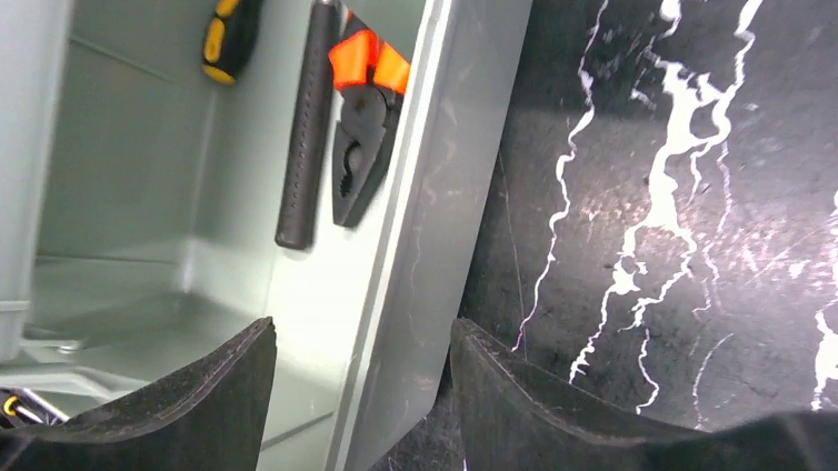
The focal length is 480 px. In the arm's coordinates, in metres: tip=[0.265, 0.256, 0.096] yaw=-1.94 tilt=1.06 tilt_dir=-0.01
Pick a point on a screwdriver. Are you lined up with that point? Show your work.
Screwdriver: pixel (227, 44)
Spot straight below the gripper: (413, 324)
Offset right in the image ≈ -0.119 m
Offset up in the image ≈ 0.153 m
Image right, in the arm's axes = (cos(yaw), sin(yaw)) = (cos(-1.94), sin(-1.94)) = (-0.361, -0.933)
Image up, in the arm's axes = (-sin(yaw), cos(yaw)) = (0.933, -0.361)
Move = offset right · image right + offset up · image up = -0.119 · (-0.361, -0.933) + 0.153 · (0.933, -0.361) = (0.186, 0.056) m
New position = tip + move = (0.265, 0.256) + (0.186, 0.056) = (0.451, 0.312) m
Distance to move = √(0.186² + 0.056²) = 0.194 m
Lined up (within 0.02 m)? 0.194 ≥ 0.02, so no
